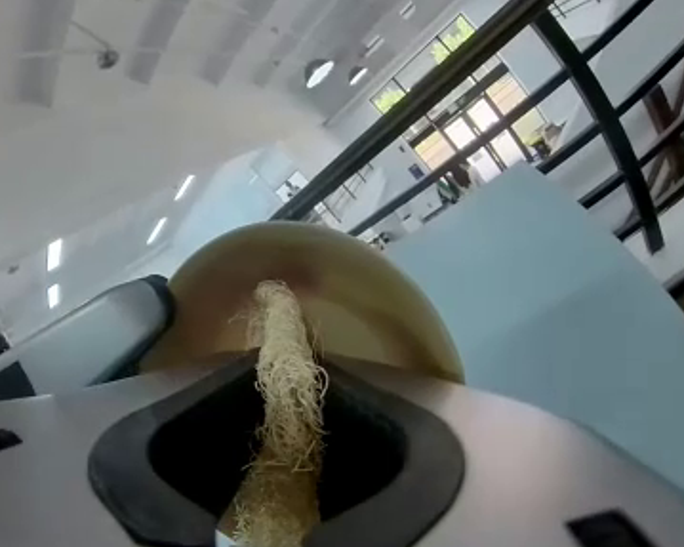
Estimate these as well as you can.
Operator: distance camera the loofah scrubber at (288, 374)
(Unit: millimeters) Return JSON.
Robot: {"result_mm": 98}
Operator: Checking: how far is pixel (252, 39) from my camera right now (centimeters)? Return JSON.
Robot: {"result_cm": 335}
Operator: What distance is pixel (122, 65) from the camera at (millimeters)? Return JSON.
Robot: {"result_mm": 2222}
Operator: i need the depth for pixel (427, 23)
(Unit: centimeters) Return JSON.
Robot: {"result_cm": 462}
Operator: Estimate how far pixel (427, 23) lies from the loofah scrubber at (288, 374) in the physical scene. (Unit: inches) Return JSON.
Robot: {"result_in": 278}
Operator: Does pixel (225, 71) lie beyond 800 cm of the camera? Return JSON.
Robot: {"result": false}
